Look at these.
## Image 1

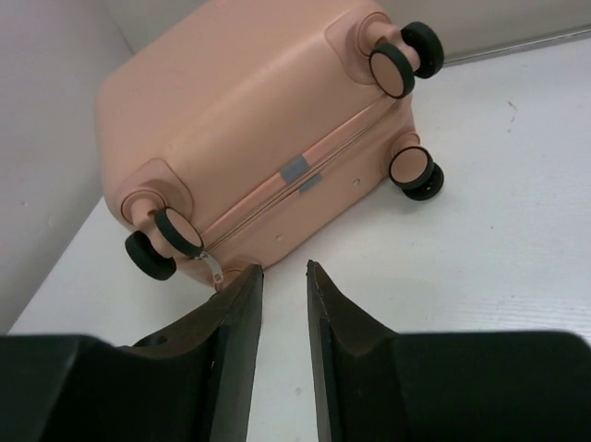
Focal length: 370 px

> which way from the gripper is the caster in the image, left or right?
left
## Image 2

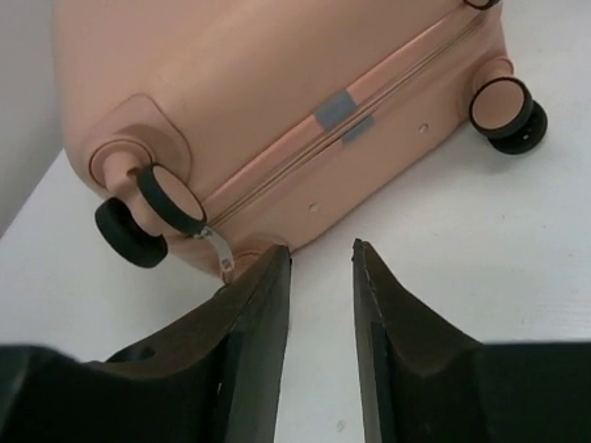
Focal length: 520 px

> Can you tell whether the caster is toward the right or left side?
left
